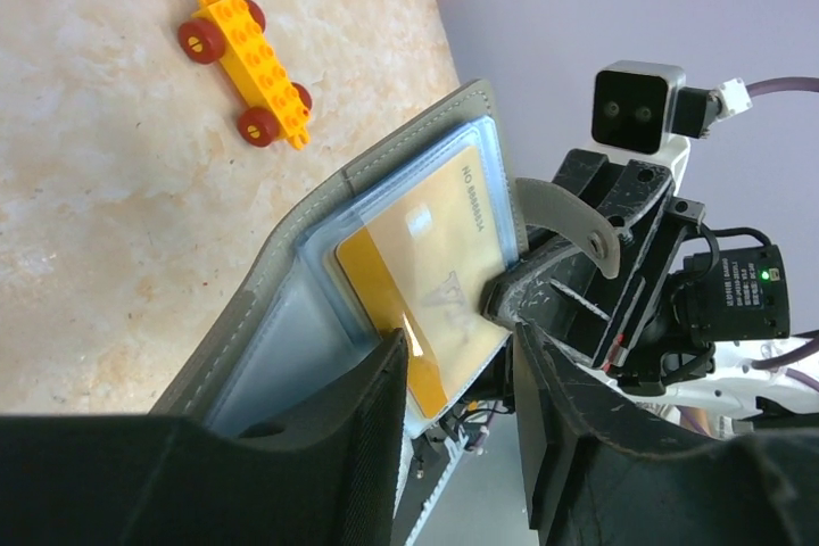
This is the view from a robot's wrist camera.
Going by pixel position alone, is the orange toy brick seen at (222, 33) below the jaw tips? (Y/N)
N.

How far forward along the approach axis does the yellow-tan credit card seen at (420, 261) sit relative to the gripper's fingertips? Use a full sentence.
The remaining forward travel before the fingers are even with the yellow-tan credit card seen at (420, 261) is 1.8 cm.

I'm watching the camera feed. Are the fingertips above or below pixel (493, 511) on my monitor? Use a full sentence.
The fingertips appear above pixel (493, 511) in the shot.

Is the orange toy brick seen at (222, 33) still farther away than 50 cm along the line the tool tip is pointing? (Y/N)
N

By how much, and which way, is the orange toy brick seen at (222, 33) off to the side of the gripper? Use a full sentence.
The left/right gap between the gripper fingers and the orange toy brick seen at (222, 33) measures 16.4 cm left.

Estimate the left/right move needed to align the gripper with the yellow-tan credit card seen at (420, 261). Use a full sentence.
Taken left-right from the claw, the yellow-tan credit card seen at (420, 261) is located 1.4 cm left.

